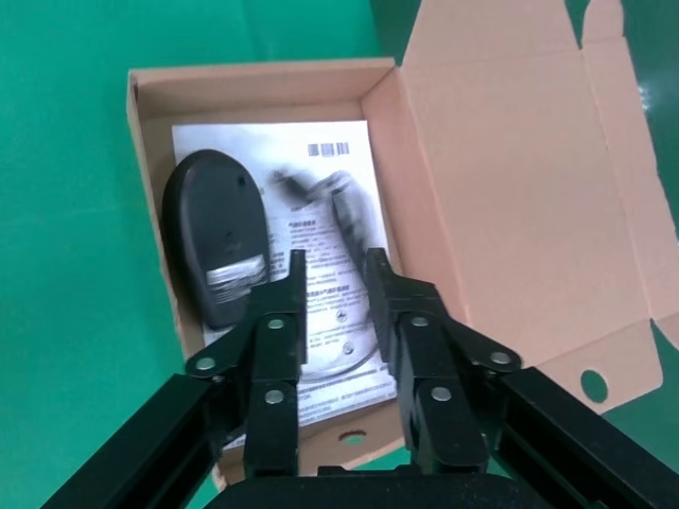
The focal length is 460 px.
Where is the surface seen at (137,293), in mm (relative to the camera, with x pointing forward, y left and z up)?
(269, 121, -23)

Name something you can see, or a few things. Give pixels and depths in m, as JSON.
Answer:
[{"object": "white leaflet", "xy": [321, 281], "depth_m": 0.320}, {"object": "mouse", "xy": [216, 231], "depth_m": 0.262}]

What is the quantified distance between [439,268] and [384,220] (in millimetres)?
58

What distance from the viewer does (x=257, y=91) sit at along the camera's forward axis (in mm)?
290

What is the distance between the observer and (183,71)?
0.252m

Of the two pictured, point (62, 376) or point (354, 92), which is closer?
point (62, 376)

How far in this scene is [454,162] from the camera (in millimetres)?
316

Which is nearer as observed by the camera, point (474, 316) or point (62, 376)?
point (62, 376)

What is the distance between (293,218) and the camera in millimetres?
314

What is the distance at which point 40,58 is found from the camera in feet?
0.856

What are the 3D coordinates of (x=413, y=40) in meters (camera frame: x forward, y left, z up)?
(0.311, -0.049, 0.142)

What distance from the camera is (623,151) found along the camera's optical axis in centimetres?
39.3

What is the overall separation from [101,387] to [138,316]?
0.145 feet

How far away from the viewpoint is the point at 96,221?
26.3cm

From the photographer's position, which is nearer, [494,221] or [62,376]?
[62,376]

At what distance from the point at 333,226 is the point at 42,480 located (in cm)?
22.9

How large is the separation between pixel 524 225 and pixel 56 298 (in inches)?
12.00

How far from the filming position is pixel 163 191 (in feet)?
0.881
